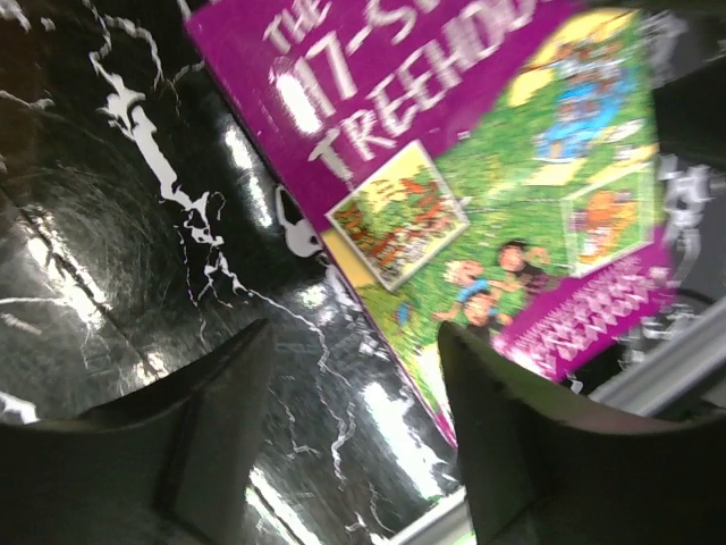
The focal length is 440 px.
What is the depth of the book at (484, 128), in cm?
15.3
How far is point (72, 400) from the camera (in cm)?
15.7
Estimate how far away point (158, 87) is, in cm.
13.6
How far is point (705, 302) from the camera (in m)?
0.28
